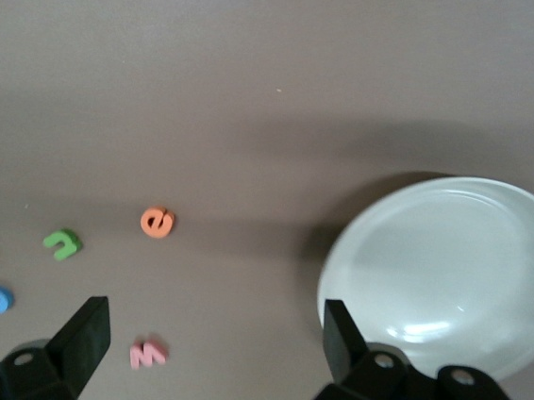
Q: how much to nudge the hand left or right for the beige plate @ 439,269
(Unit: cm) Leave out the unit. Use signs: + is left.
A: -17.6
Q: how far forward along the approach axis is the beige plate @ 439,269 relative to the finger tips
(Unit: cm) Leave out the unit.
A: 13.5
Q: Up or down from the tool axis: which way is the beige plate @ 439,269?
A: down
